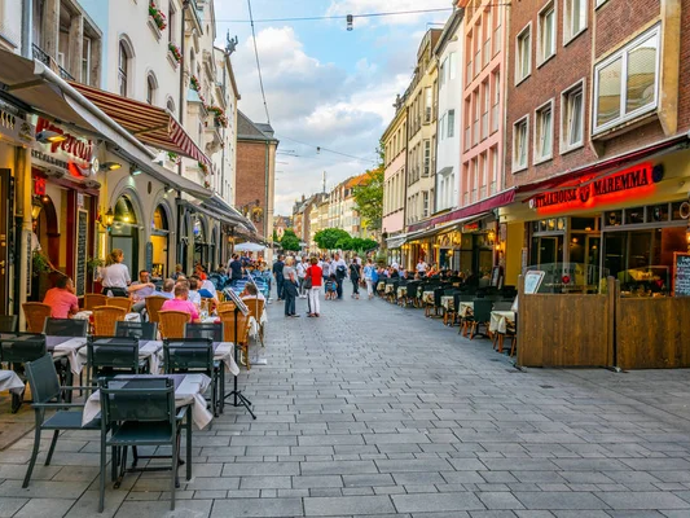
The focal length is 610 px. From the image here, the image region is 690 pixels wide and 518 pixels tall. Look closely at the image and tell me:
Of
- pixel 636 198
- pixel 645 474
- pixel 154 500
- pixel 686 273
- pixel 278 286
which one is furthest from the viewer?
pixel 278 286

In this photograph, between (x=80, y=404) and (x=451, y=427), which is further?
(x=451, y=427)

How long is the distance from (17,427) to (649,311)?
892 centimetres

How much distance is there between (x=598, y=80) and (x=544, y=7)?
17.3ft

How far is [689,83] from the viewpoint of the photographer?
423 inches

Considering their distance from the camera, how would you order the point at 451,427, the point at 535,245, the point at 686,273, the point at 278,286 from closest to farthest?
the point at 451,427, the point at 686,273, the point at 535,245, the point at 278,286

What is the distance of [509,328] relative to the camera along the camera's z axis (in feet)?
37.1

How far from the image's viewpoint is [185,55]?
72.3 ft

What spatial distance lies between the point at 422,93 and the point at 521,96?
17149mm

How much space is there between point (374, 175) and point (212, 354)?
56311mm

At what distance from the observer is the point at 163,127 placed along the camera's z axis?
9007mm

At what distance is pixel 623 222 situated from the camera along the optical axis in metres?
13.4

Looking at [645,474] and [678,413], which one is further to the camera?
[678,413]

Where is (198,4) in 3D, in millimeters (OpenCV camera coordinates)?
(-6636, -11534, 27455)

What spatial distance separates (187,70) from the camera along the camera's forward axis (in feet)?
72.5

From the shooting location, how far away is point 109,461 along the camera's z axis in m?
4.95

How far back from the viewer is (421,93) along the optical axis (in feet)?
121

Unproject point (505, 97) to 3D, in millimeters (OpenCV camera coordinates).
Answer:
(5708, -5736, 21819)

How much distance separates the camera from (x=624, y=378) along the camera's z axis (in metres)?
9.07

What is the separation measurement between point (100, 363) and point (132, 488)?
6.26 ft

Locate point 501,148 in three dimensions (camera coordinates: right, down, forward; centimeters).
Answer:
(566, -400, 2218)

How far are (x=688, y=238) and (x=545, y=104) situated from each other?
28.1 ft

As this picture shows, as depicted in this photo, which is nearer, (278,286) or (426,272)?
(278,286)
